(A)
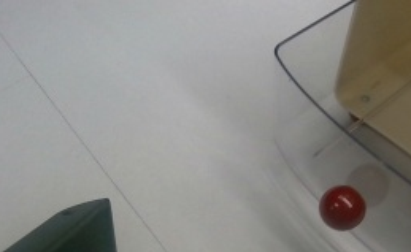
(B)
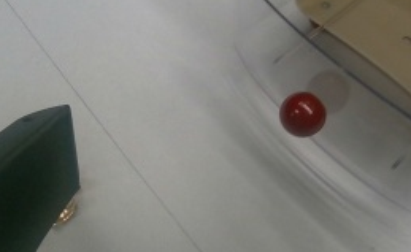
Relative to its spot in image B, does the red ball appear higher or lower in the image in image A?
lower

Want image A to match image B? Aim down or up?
down

